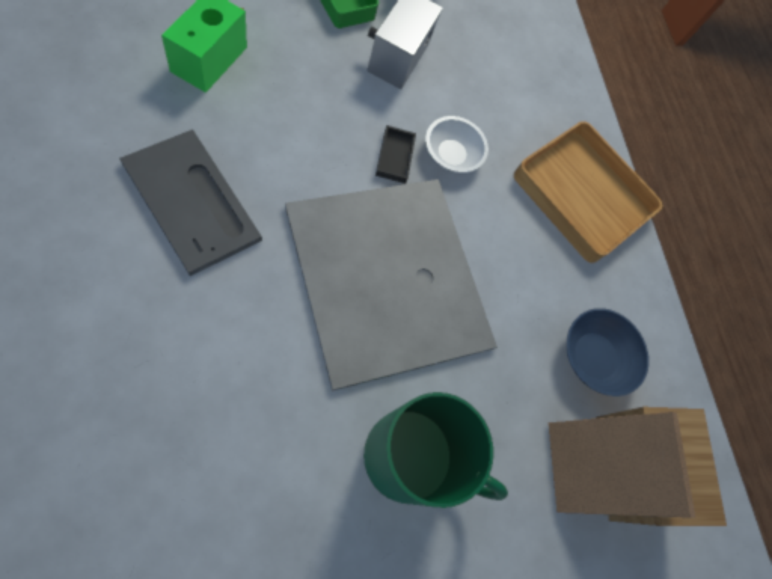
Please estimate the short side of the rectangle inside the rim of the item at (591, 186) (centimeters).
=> 13
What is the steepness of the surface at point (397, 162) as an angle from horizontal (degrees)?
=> 0
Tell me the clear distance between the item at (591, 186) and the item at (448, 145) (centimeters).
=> 4
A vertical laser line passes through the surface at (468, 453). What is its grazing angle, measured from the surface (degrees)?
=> 0
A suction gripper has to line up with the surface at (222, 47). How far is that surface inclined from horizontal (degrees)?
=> 89
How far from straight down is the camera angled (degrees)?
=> 23
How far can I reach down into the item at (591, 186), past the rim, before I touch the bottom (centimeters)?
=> 2
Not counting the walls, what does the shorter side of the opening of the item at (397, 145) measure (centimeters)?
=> 3
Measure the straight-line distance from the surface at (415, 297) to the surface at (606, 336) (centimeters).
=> 24
